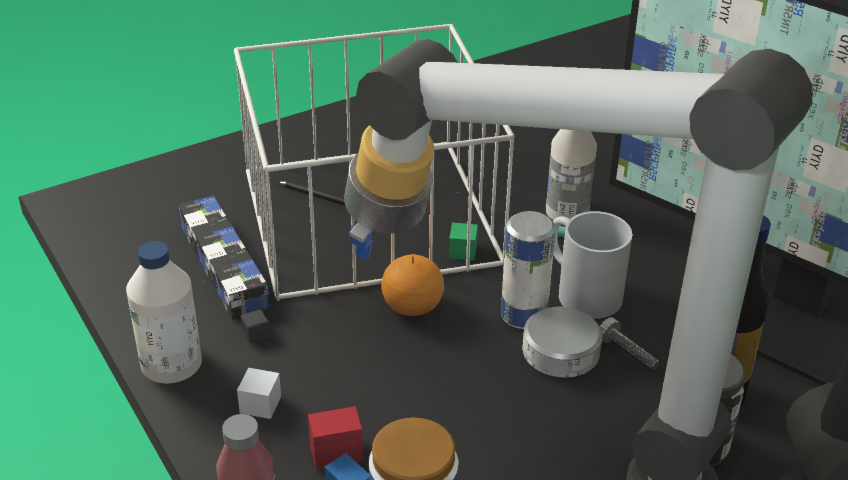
1. Estimate the true distance between point (490, 32) and the mug at (590, 269). Tell me briefly.
Around 2.32 metres.
2. Hey, which is nearer the camera, the cube at (461, 241) or the block at (335, 436)? Tell me briefly.
The block is closest.
3. More than 0.9 metres between the camera and the can at (562, 342)? True or false?
true
4. I'd like to know the distance between the can at (562, 342) and the cube at (461, 241). Tell me briefly.
It comes to 0.21 metres.
5. What's the camera's distance to the mug at (590, 269)? Tell me briefly.
Maybe 1.35 metres.
